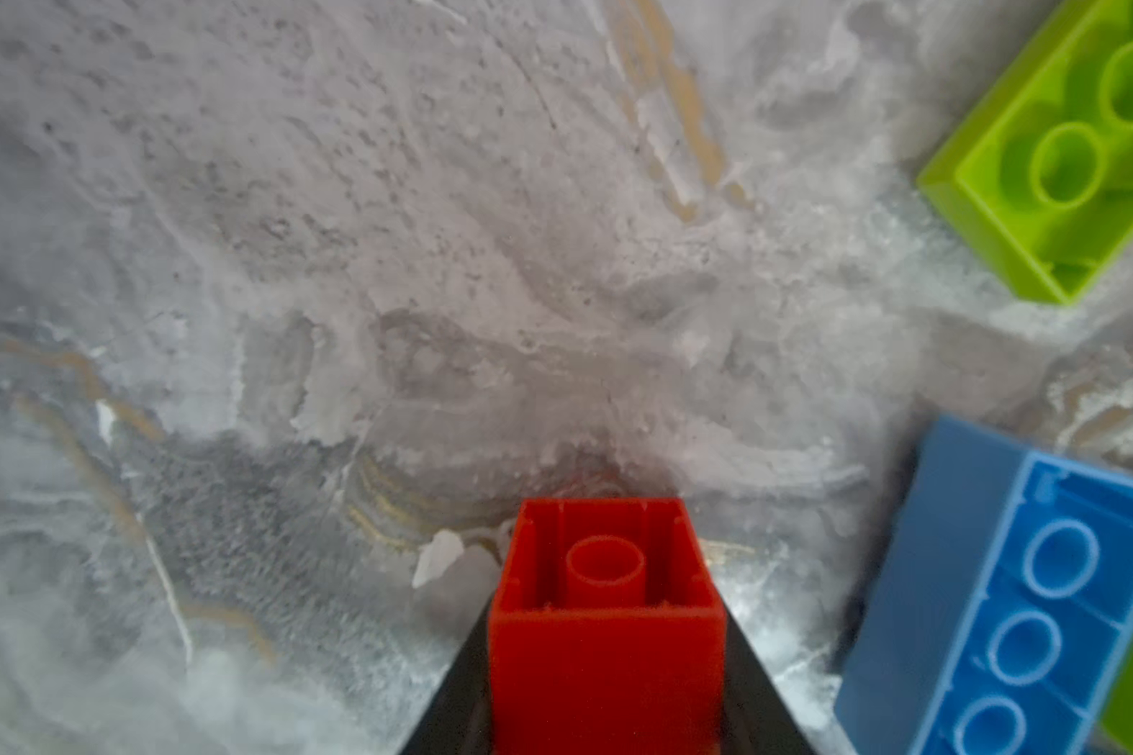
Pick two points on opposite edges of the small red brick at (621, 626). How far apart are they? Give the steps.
Actual span ~ 3.2 cm
Edge pixels: (487, 626), (725, 626)
Span in pixels = 725 - 487 = 238 px
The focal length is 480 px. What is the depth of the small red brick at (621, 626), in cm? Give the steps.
Depth = focal length * actual span / span in pixels = 480 * 3.2 / 238 = 6.5 cm
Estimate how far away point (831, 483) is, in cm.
10.0
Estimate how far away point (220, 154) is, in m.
0.080
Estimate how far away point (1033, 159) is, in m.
0.080
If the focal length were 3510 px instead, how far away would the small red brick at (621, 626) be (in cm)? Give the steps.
Depth = focal length * actual span / span in pixels = 3510 * 3.2 / 238 = 47.2 cm
